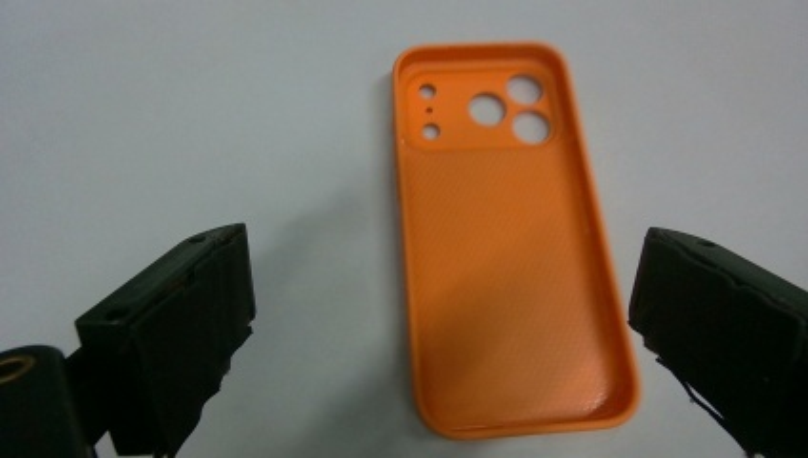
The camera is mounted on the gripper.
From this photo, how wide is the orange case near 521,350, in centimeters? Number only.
7.5
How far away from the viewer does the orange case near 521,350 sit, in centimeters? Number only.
14.6
